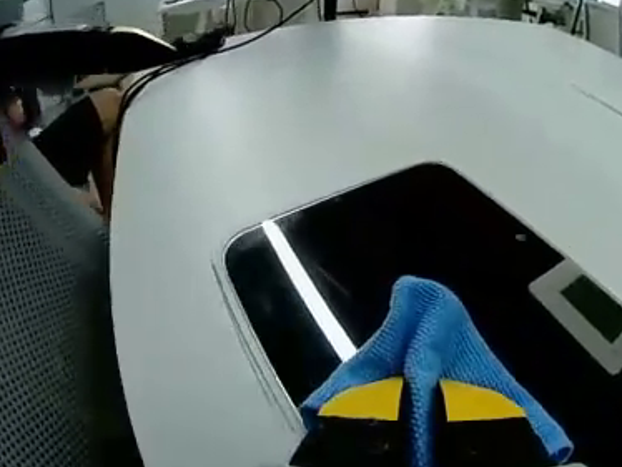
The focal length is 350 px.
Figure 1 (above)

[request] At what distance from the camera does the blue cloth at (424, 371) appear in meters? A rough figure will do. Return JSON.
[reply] {"answer_m": 0.10}
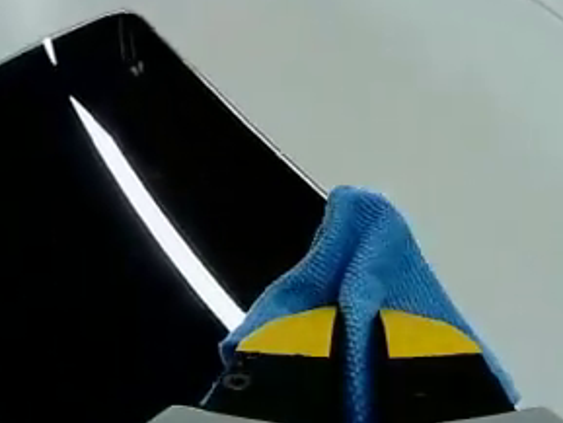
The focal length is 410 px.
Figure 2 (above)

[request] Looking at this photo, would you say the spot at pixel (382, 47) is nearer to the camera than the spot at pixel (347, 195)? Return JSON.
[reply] {"answer": false}
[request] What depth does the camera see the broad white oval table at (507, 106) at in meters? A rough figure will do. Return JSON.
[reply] {"answer_m": 0.21}
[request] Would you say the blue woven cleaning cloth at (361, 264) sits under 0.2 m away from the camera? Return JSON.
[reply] {"answer": true}
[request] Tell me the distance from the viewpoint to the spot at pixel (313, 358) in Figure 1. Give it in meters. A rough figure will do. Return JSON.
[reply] {"answer_m": 0.14}
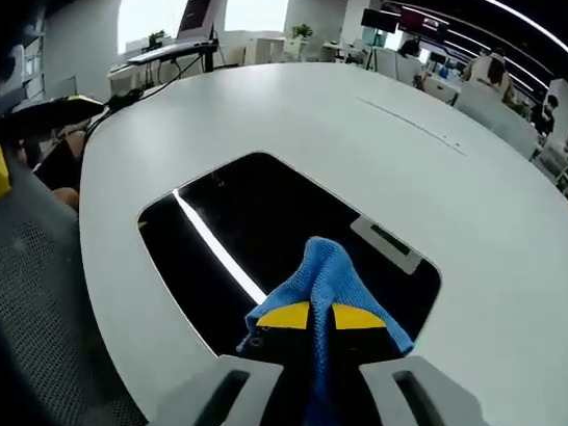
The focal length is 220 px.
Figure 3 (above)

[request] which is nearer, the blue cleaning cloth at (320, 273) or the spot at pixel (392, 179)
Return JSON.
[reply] {"answer": "blue cleaning cloth at (320, 273)"}
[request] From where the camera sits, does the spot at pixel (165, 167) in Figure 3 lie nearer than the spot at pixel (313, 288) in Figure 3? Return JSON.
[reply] {"answer": false}
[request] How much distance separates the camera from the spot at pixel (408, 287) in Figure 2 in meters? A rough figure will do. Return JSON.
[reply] {"answer_m": 0.12}
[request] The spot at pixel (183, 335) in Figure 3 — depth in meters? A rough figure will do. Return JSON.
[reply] {"answer_m": 0.11}
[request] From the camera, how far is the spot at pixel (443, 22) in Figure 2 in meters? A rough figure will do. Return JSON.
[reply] {"answer_m": 0.25}
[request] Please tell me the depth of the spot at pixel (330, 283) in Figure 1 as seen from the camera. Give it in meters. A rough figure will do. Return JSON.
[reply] {"answer_m": 0.17}
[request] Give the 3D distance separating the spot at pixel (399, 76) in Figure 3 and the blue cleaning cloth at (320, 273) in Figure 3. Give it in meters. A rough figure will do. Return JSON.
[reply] {"answer_m": 2.31}
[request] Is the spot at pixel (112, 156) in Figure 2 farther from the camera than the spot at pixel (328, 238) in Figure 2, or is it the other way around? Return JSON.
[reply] {"answer": "spot at pixel (112, 156) in Figure 2"}
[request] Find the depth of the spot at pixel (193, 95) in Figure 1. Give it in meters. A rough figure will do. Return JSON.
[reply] {"answer_m": 0.38}
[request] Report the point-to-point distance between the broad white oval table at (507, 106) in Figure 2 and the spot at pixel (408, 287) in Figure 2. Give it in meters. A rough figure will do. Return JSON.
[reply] {"answer_m": 0.16}
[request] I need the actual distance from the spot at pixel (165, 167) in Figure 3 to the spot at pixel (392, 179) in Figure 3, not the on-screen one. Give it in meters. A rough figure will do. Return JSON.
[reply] {"answer_m": 0.27}
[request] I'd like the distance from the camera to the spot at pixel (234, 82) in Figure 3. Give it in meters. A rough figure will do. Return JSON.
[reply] {"answer_m": 0.49}
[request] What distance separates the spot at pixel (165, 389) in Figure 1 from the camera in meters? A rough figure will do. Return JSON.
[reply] {"answer_m": 0.14}
